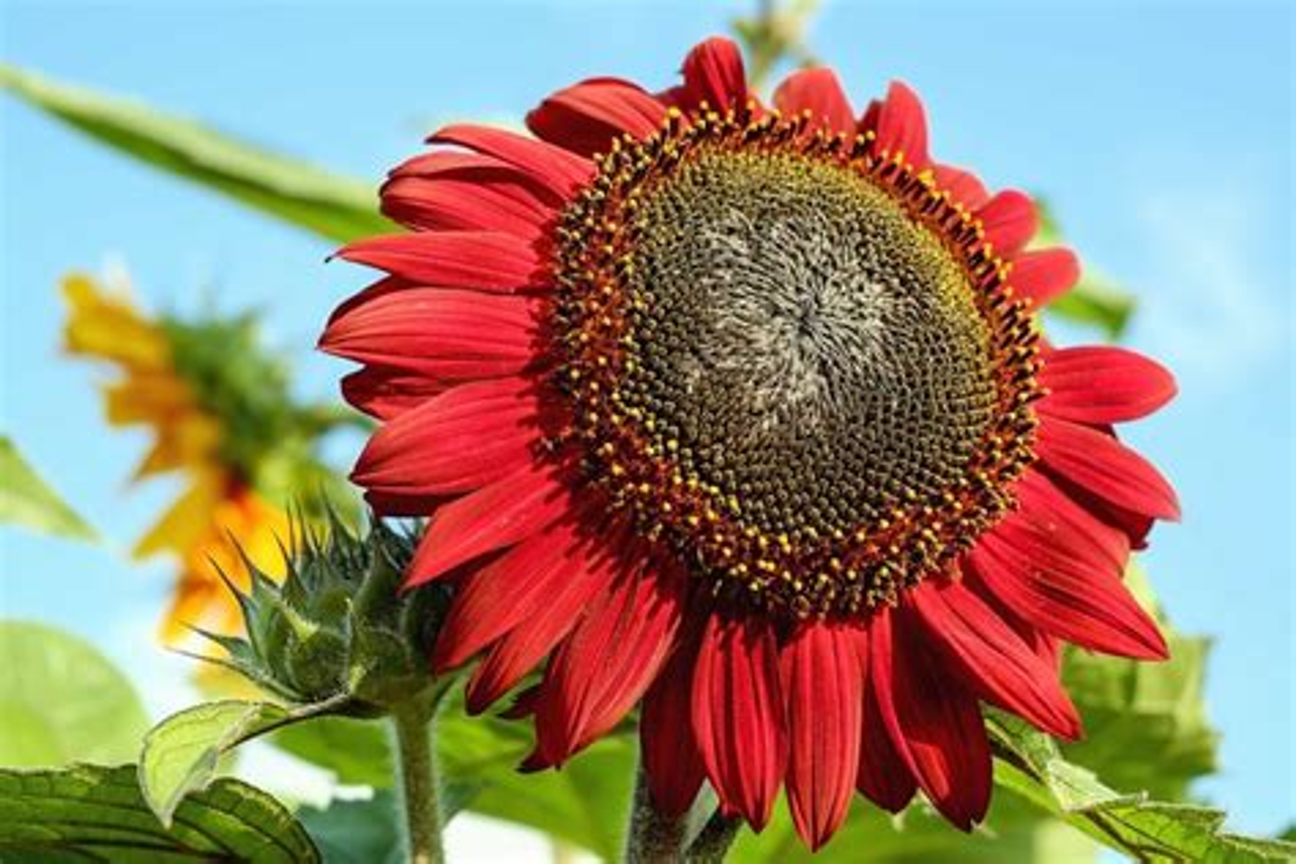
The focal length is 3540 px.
The red sunflower at (x=750, y=441) is approximately 14.6 cm in width.
In reality, the dark brown disc floret is 8.6 cm wide.
The breadth of the green flower bud at (x=337, y=622) is about 3.9 cm.
The red petal at (x=821, y=725) lies at roughly 56.2 cm from the camera.
In the real scene, the red sunflower at (x=750, y=441) and the dark brown disc floret at (x=788, y=362) are separated by 1.4 cm, point to point.
